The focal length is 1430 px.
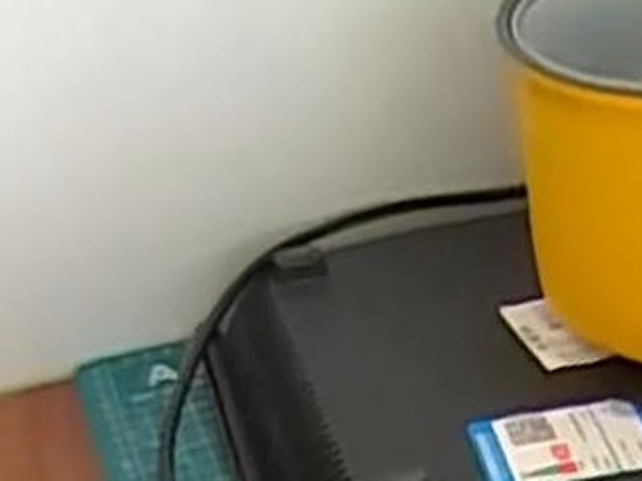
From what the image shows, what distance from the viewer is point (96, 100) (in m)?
0.572

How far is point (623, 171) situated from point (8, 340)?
434mm

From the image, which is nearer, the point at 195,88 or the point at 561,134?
the point at 561,134

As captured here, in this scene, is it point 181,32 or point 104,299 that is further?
point 104,299

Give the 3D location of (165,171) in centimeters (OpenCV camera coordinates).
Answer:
(-6.8, -3.0, 63.9)

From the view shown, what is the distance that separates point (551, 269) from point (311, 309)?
0.123 meters

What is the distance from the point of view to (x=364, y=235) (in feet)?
2.242

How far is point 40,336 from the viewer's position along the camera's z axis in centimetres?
80.4

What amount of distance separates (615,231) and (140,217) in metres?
0.256

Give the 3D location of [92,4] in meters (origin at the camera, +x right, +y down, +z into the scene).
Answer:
(-0.077, -0.080, 0.492)

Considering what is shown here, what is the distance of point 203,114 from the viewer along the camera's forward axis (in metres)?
0.593

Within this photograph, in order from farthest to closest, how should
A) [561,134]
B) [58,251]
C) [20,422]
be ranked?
[58,251]
[20,422]
[561,134]

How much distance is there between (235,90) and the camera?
23.02 inches

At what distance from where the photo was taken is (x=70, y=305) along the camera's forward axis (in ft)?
2.524

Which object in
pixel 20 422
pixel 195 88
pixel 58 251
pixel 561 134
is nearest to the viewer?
pixel 561 134

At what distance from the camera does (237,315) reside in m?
0.645

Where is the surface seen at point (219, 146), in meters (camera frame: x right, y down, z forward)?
(-0.043, -0.041, 0.620)

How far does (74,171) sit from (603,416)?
266 mm

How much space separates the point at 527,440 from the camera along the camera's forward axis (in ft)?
1.685

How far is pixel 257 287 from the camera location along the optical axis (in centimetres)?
63.4

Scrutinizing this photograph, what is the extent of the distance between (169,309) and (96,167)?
136 mm

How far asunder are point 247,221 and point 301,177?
0.042 meters
